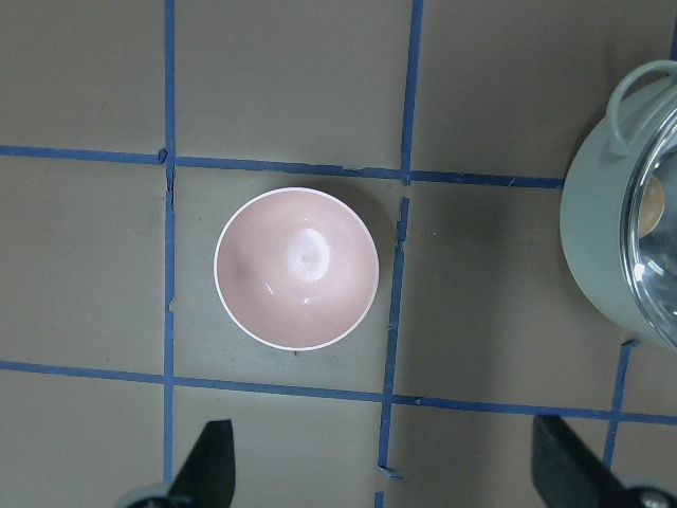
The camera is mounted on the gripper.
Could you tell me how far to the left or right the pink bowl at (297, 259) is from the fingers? It comes to 5.8 centimetres left.
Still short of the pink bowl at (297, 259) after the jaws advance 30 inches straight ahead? no
